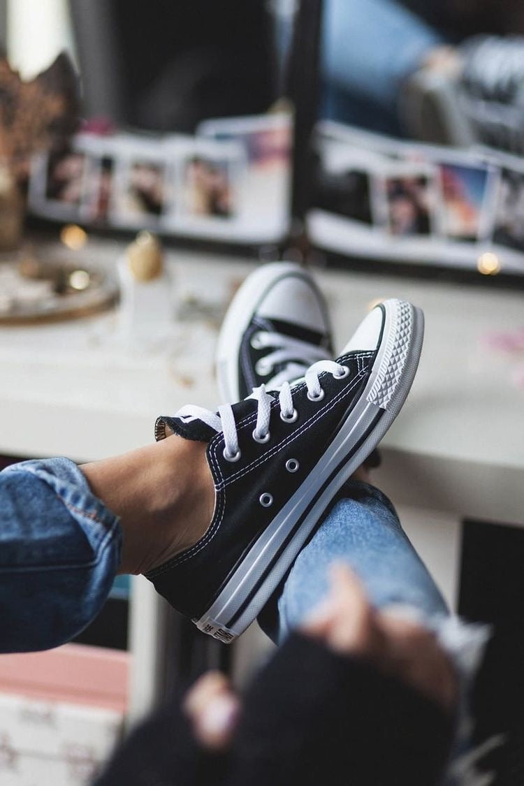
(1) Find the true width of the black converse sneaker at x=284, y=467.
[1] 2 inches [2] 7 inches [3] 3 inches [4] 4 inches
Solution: [4]
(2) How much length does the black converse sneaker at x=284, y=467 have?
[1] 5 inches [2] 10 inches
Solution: [2]
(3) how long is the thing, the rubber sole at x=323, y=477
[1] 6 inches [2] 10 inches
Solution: [2]
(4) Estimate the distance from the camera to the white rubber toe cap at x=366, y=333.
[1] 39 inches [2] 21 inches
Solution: [1]
